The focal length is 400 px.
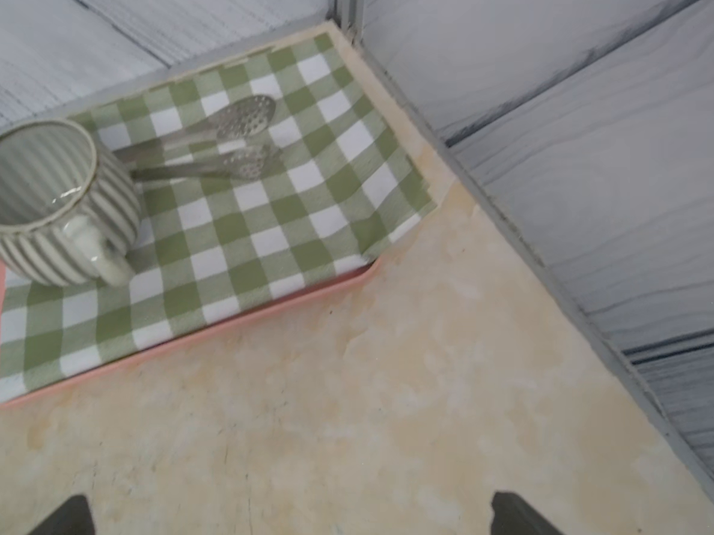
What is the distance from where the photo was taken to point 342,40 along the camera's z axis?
40.9cm

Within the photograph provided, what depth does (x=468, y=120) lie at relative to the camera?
393mm

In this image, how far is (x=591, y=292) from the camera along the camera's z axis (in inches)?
13.76

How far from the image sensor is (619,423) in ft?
0.903

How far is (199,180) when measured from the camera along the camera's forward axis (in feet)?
1.067

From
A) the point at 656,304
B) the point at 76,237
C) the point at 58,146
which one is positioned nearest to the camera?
the point at 76,237

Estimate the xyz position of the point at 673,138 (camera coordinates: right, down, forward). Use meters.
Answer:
(0.182, -0.071, 0.270)

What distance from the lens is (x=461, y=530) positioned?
0.781 feet

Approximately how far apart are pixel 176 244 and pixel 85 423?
0.130 m

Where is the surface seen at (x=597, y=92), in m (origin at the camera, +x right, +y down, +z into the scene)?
(0.155, -0.107, 0.295)

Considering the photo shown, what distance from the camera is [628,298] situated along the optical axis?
0.327 metres

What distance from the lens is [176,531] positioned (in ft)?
0.722

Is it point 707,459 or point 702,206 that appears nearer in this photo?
point 702,206

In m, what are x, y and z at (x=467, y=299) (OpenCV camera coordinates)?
(0.076, 0.022, 0.306)

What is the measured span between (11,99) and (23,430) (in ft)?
0.991

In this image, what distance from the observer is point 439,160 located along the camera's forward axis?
14.24 inches

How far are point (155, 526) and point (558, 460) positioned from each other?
24.1cm

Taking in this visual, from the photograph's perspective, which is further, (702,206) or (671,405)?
(671,405)

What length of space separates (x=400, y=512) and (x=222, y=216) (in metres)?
0.225

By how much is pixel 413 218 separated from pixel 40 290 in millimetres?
274

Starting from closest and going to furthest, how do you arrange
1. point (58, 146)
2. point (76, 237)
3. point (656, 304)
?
point (76, 237) → point (58, 146) → point (656, 304)

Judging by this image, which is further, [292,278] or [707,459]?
[707,459]

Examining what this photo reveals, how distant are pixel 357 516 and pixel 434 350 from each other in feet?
0.356
